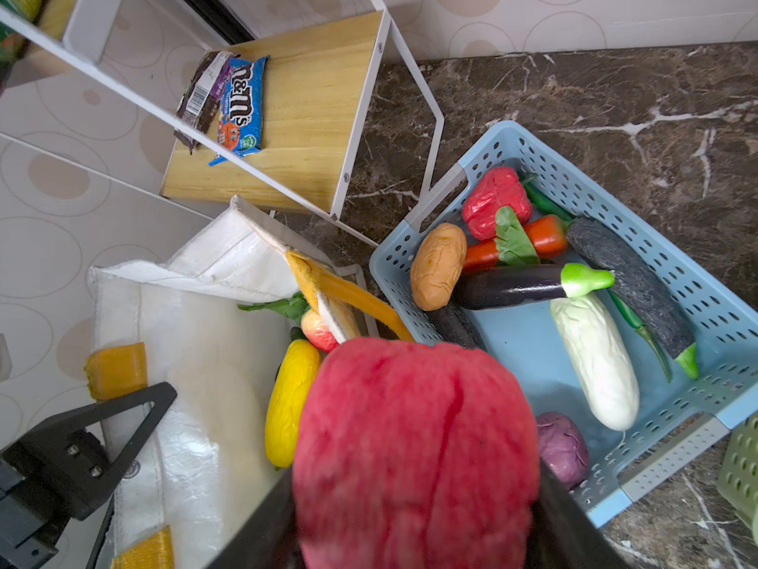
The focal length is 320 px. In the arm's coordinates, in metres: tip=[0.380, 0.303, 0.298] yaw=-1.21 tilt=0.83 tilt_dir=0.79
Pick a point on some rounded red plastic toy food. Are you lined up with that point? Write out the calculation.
Rounded red plastic toy food: pixel (417, 453)
Going straight down, the gripper lands at: (415, 463)
Gap right in the image ≈ 0.014 m
Gap up in the image ≈ 0.010 m
Image right, in the arm's axes = (cos(yaw), sin(yaw)) = (cos(-1.21), sin(-1.21)) = (0.353, -0.936)
Image up, in the arm's axes = (-sin(yaw), cos(yaw)) = (0.936, 0.353)
Move = gap right · image right + gap up · image up = 0.014 · (0.353, -0.936) + 0.010 · (0.936, 0.353) = (0.014, -0.010) m
Target = tip + move = (0.380, 0.303) + (0.014, -0.010) = (0.394, 0.293) m
Distance to move = √(0.014² + (-0.010)²) = 0.017 m
Lined up (within 0.02 m)? 0.017 < 0.02, so yes
